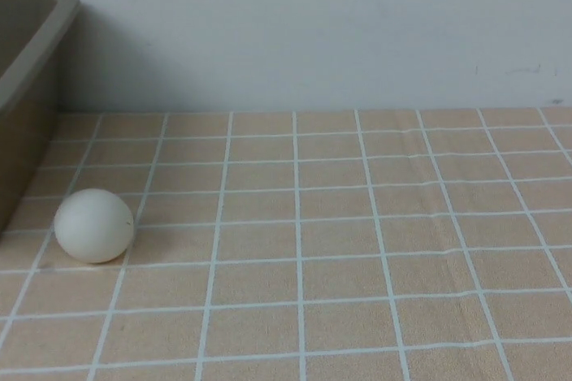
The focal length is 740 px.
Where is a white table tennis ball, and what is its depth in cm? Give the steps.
Pixel: (93, 227)
Opposite edges: (93, 188), (93, 262)
Apparent span = 262 - 188 = 74 px
Real span ≈ 4.0 cm
Depth = focal length * real span / apparent span = 740 * 4.0 / 74 = 40.0 cm
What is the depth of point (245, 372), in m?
0.346
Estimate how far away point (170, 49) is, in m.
0.543
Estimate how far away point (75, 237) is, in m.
0.393
